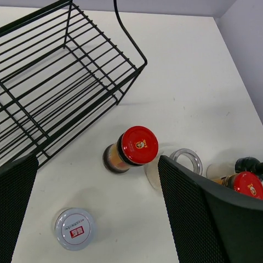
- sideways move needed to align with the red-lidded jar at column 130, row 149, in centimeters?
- Right 4.6 centimeters
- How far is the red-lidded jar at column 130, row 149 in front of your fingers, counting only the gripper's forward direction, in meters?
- 0.121 meters
